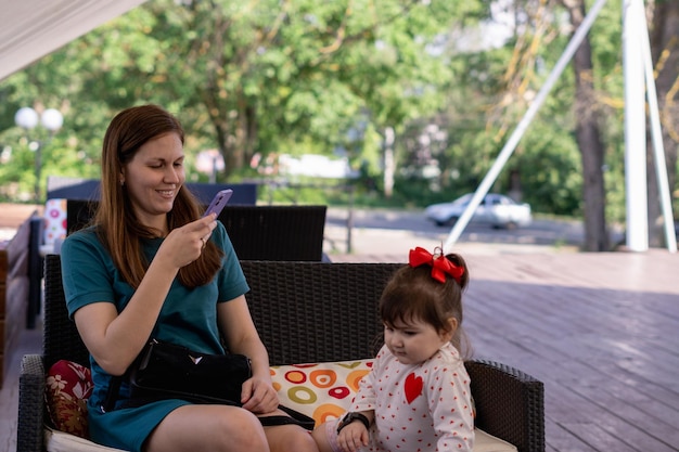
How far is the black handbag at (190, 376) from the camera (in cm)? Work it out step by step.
Edges: (130, 371), (242, 390)
Real span ≈ 21.8 cm
Apparent span = √((242 - 130)² + (390 - 371)²) = 114 px
Focal length ≈ 1000 px
Distance = focal length × real span / apparent span = 1000 × 21.8 / 114 = 191.2 cm
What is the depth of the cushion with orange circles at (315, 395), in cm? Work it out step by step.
Edges: (271, 373), (372, 365)
Real span ≈ 23.1 cm
Apparent span = √((372 - 271)² + (373 - 365)²) = 101 px
Distance = focal length × real span / apparent span = 1000 × 23.1 / 101 = 228.7 cm
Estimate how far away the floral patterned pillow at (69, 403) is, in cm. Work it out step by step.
Edges: (71, 361), (64, 432)
Real span ≈ 14.2 cm
Apparent span = √((71 - 64)² + (432 - 361)²) = 71 px
Distance = focal length × real span / apparent span = 1000 × 14.2 / 71 = 200.0 cm
